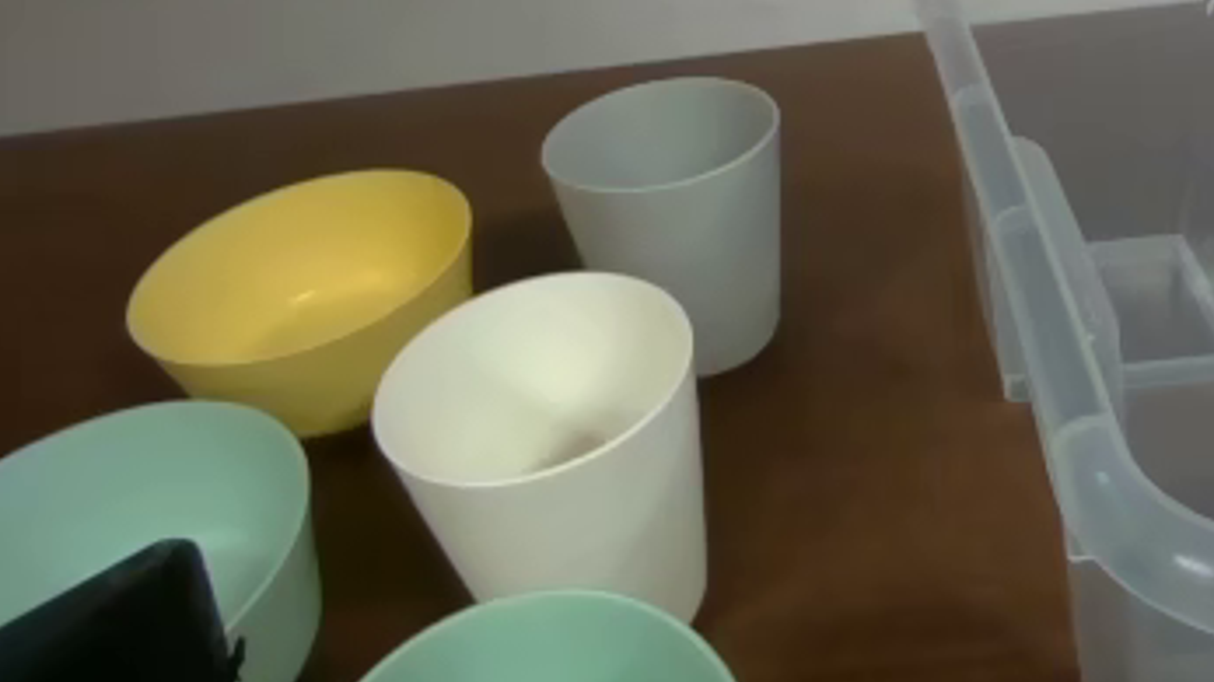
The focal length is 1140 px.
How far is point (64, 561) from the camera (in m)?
0.33
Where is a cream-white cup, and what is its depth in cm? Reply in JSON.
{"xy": [537, 396], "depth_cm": 31.0}
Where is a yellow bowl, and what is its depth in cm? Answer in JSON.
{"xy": [278, 302], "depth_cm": 44.5}
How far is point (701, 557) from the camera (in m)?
0.30
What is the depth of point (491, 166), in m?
0.55
